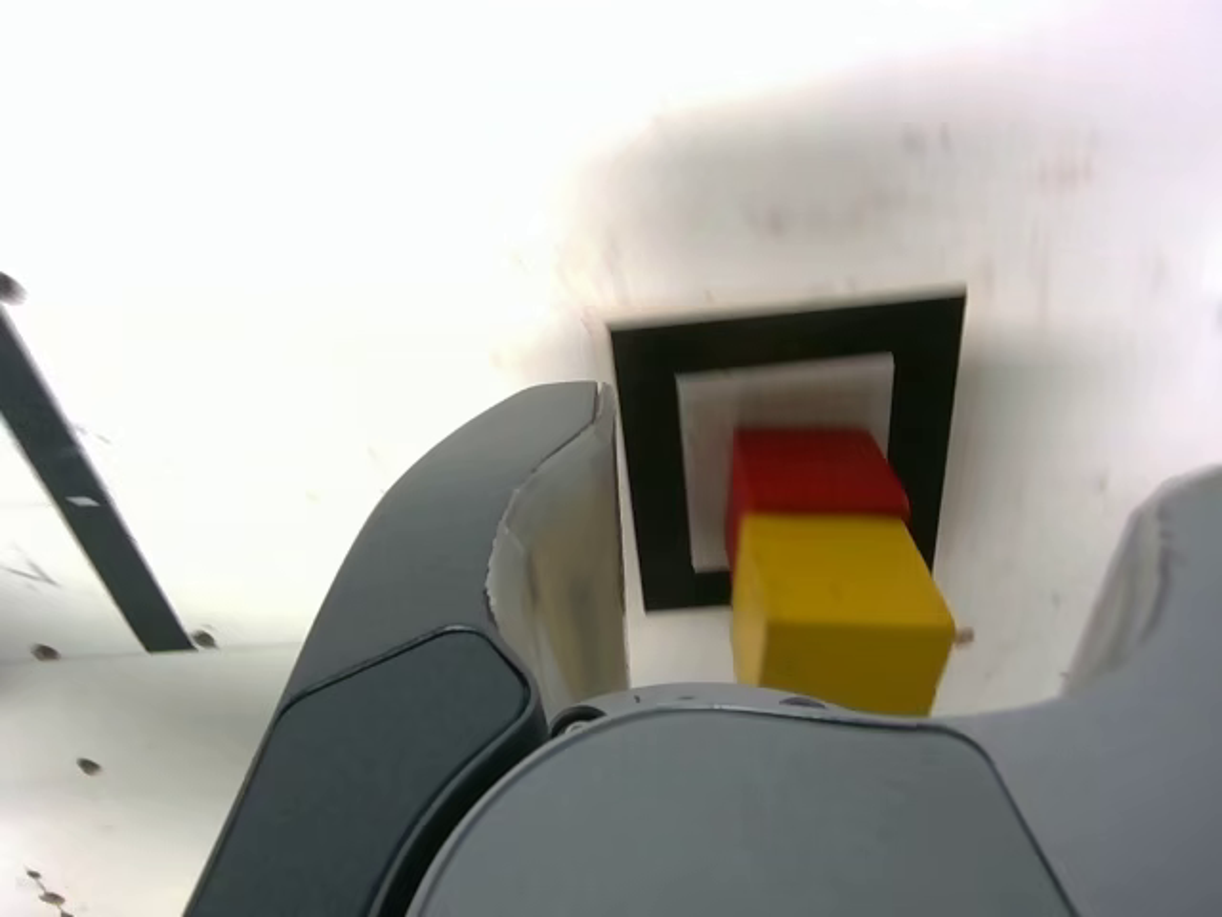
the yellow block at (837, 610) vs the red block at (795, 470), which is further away The red block
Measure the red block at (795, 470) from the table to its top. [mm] 38mm
